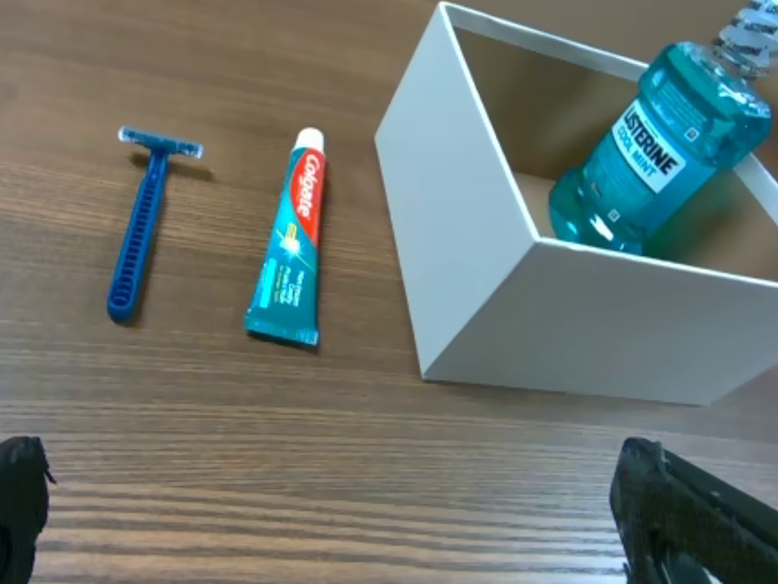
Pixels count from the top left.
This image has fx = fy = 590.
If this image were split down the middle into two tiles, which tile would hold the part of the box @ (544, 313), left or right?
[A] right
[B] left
A
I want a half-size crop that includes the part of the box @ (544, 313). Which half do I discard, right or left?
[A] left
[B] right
A
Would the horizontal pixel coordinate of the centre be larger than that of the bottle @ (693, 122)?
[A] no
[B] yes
A
